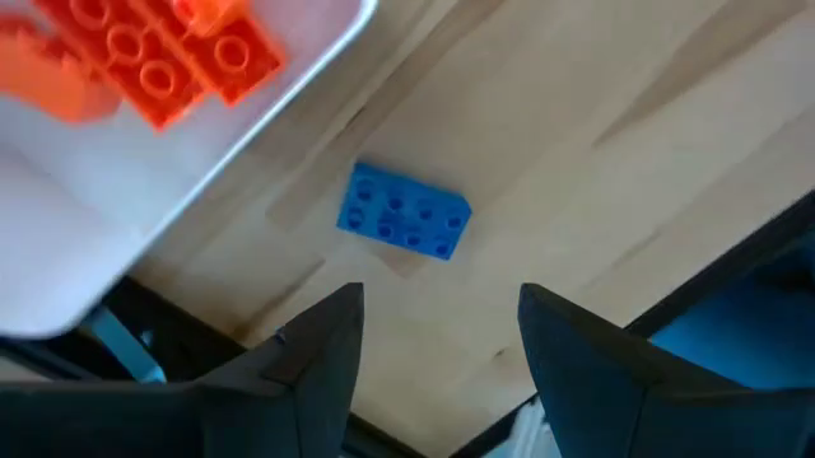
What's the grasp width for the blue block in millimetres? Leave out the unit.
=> 35
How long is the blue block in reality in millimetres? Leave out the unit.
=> 64
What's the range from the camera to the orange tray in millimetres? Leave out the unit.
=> 203
